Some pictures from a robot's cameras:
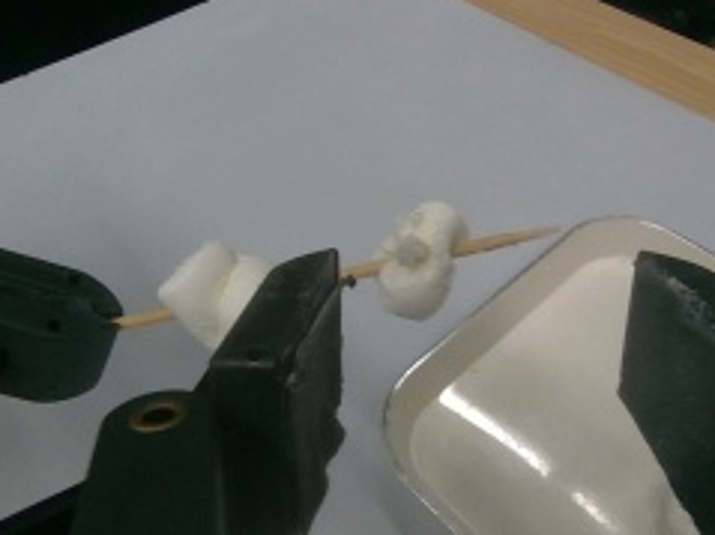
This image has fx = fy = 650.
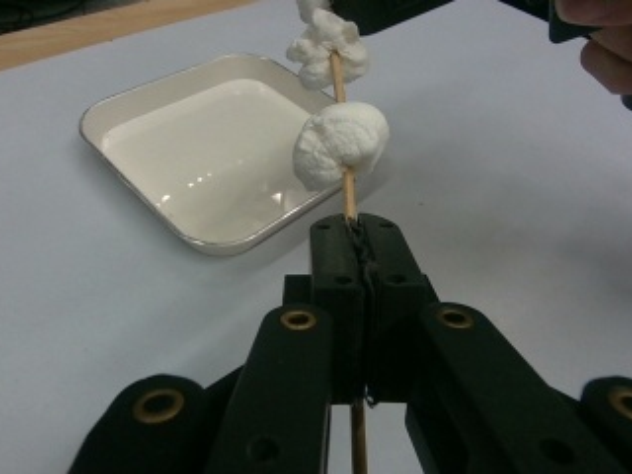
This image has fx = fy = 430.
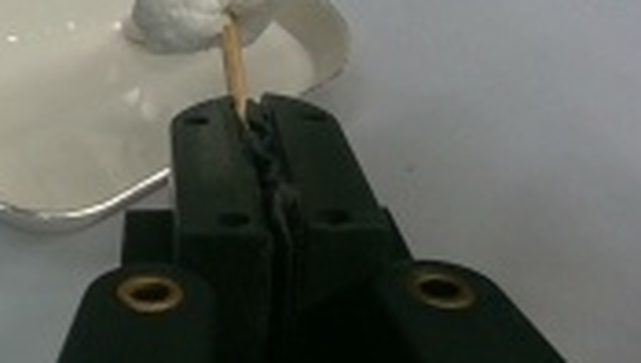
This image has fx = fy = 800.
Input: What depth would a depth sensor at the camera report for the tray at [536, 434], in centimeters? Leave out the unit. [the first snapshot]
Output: 22.3
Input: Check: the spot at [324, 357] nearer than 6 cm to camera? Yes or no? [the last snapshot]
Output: No.
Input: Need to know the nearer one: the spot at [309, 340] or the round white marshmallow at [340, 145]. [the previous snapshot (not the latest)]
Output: spot at [309, 340]
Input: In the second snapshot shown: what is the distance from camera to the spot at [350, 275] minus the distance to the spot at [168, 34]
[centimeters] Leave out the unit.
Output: -29.3
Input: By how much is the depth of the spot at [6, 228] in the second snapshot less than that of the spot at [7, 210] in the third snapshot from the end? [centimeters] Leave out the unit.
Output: 10.5
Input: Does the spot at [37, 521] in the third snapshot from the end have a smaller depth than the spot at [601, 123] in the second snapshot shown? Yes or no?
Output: Yes.
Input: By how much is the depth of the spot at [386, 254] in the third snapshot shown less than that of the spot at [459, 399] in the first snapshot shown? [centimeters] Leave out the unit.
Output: 15.5
